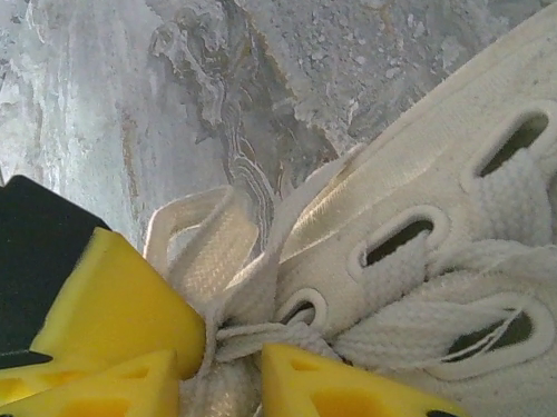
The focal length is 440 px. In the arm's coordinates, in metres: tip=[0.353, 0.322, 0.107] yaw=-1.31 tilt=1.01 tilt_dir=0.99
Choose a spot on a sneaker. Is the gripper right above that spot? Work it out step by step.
Sneaker: pixel (412, 266)
Where the gripper would land: (246, 363)
Gap right in the image ≈ 0.035 m
Gap up in the image ≈ 0.021 m
Image right, in the arm's axes = (cos(yaw), sin(yaw)) = (cos(-1.31), sin(-1.31)) = (0.258, -0.966)
Image up, in the arm's axes = (-sin(yaw), cos(yaw)) = (0.966, 0.258)
Move = gap right · image right + gap up · image up = 0.035 · (0.258, -0.966) + 0.021 · (0.966, 0.258) = (0.029, -0.028) m
Goal = tip + move = (0.353, 0.322) + (0.029, -0.028) = (0.382, 0.294) m
Length of the move = √(0.029² + (-0.028)²) = 0.040 m
Lined up (within 0.02 m)? 0.040 ≥ 0.02, so no
